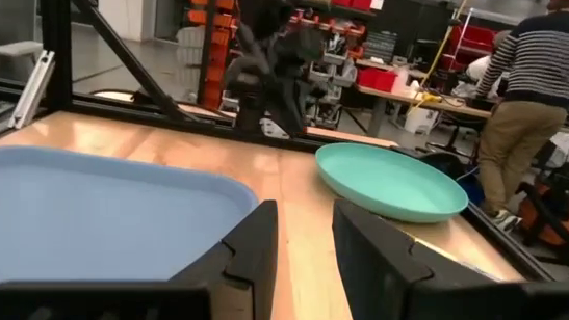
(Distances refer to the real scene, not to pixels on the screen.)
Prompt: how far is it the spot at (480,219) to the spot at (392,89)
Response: about 188.2 cm

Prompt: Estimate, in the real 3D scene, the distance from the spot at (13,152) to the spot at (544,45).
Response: about 242.3 cm

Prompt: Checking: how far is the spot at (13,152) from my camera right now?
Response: about 41.2 cm

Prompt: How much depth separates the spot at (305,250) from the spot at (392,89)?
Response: about 188.2 cm

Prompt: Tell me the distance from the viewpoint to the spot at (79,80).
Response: about 344.0 cm

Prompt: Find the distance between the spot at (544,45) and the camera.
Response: about 190.7 cm

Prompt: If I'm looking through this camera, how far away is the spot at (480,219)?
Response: about 52.1 cm

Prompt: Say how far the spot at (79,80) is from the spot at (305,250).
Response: about 388.1 cm

